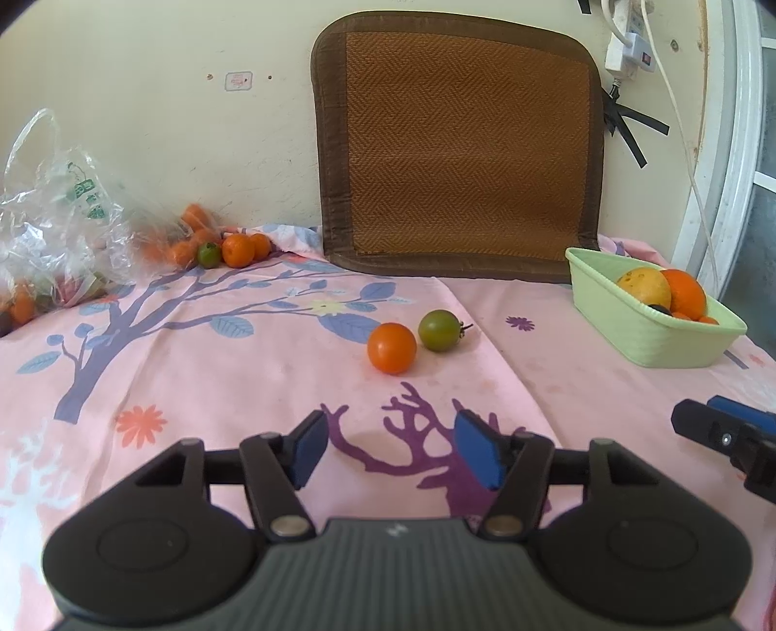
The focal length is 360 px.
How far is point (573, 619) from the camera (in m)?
0.035
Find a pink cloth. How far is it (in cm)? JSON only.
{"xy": [243, 369], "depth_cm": 20.8}
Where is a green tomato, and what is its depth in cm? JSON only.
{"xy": [440, 330], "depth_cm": 23.6}
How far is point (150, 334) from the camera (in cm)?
22.6
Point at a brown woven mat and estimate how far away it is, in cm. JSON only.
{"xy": [461, 150], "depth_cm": 39.4}
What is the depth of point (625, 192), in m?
0.466
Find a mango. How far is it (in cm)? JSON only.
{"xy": [644, 288], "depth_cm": 26.5}
